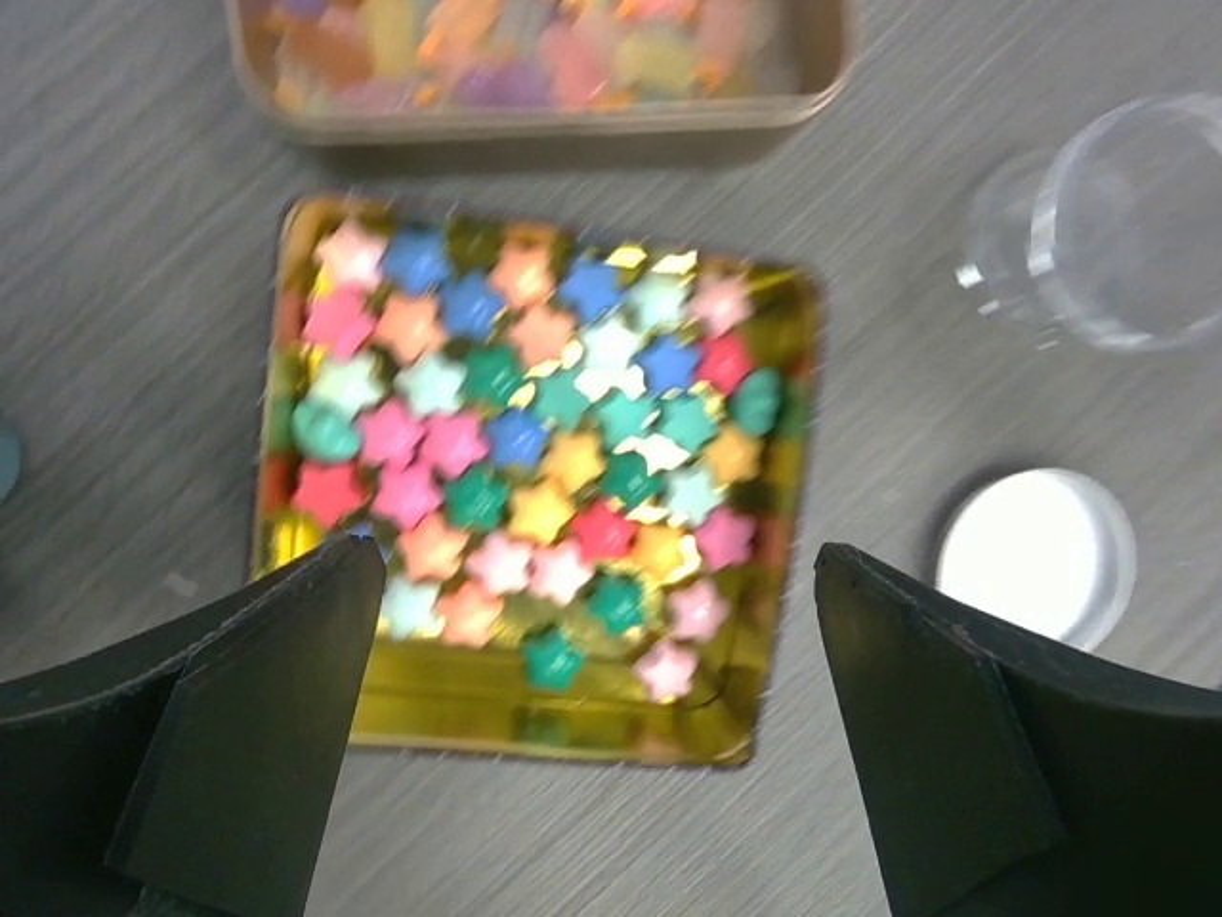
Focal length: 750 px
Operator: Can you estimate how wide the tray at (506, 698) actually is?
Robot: 172 millimetres
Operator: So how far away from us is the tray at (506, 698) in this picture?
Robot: About 272 millimetres.
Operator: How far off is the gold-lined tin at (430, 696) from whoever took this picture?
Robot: Roughly 264 millimetres.
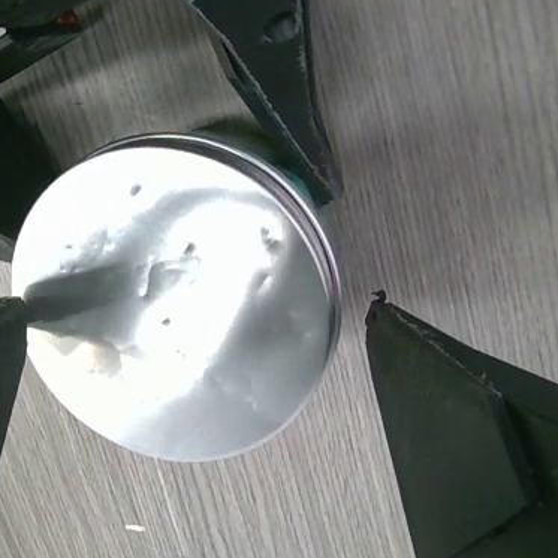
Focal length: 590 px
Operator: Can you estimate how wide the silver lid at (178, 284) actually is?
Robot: 80 millimetres
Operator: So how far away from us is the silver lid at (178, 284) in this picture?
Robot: About 139 millimetres.
